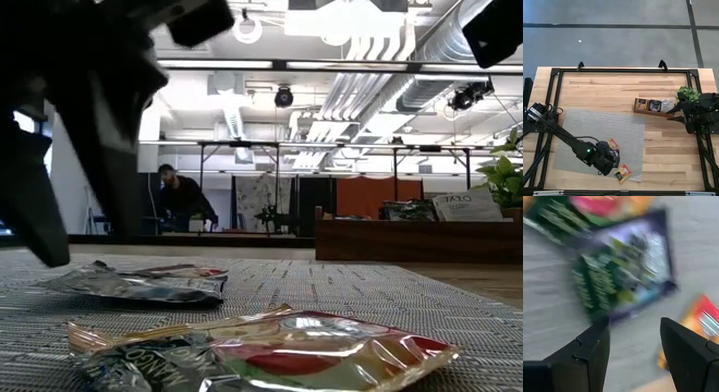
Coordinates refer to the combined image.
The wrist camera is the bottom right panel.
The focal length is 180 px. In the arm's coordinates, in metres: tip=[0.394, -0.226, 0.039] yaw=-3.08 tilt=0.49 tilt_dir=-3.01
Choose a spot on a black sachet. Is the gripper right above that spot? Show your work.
Black sachet: pixel (622, 272)
Where the gripper would land: (620, 311)
Error right in the picture ≈ 0.003 m
Error up in the picture ≈ 0.030 m
Picture right, in the arm's axes = (cos(yaw), sin(yaw)) = (cos(-3.08), sin(-3.08)) = (-0.998, -0.062)
Picture up, in the arm's axes = (-sin(yaw), cos(yaw)) = (0.062, -0.998)
Move = error right · picture right + error up · picture up = 0.003 · (-0.998, -0.062) + 0.030 · (0.062, -0.998) = (-0.001, -0.030) m
New position = tip + move = (0.394, -0.226) + (-0.001, -0.030) = (0.393, -0.256) m
Length of the move = √((-0.001)² + (-0.030)²) = 0.030 m
Lined up (within 0.02 m)? 0.030 ≥ 0.02, so no
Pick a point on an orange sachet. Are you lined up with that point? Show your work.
Orange sachet: pixel (706, 324)
Where the gripper would land: (620, 311)
Error right in the picture ≈ 0.096 m
Error up in the picture ≈ -0.032 m
Picture right, in the arm's axes = (cos(yaw), sin(yaw)) = (cos(-3.08), sin(-3.08)) = (-0.998, -0.062)
Picture up, in the arm's axes = (-sin(yaw), cos(yaw)) = (0.062, -0.998)
Move = error right · picture right + error up · picture up = 0.096 · (-0.998, -0.062) + (-0.032) · (0.062, -0.998) = (-0.098, 0.026) m
New position = tip + move = (0.394, -0.226) + (-0.098, 0.026) = (0.296, -0.200) m
Length of the move = √((-0.098)² + 0.026²) = 0.101 m
Lined up (within 0.02 m)? 0.101 ≥ 0.02, so no
